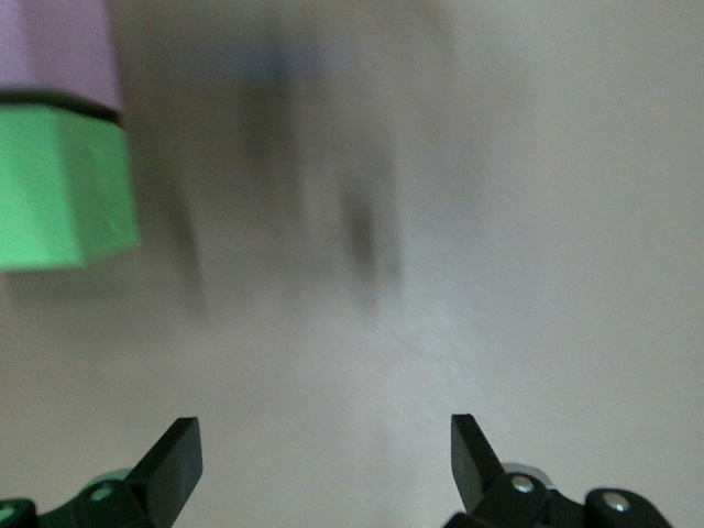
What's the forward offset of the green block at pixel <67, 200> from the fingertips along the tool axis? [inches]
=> about 0.2 inches
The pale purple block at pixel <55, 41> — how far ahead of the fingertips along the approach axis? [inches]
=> about 1.2 inches
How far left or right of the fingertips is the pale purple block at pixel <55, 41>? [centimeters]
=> 11.3 centimeters to the left
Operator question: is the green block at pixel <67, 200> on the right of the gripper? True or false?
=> false
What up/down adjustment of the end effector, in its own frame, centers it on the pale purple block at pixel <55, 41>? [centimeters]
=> 15.1 centimeters up
